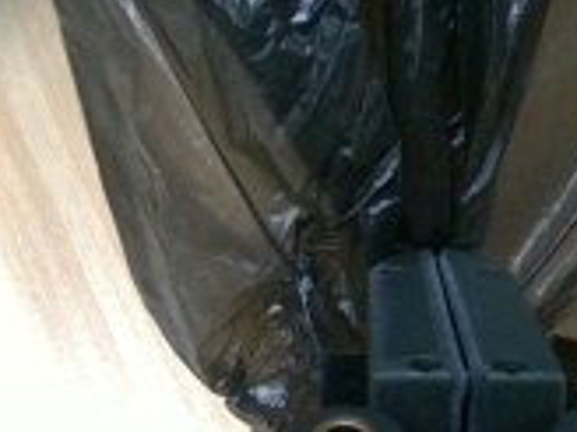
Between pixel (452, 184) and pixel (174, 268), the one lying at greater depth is pixel (174, 268).
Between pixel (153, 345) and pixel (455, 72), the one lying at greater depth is pixel (153, 345).
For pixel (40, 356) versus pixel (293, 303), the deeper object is pixel (40, 356).
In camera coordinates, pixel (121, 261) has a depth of 24.5 cm.
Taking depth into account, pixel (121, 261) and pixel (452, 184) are 16.1 cm apart.
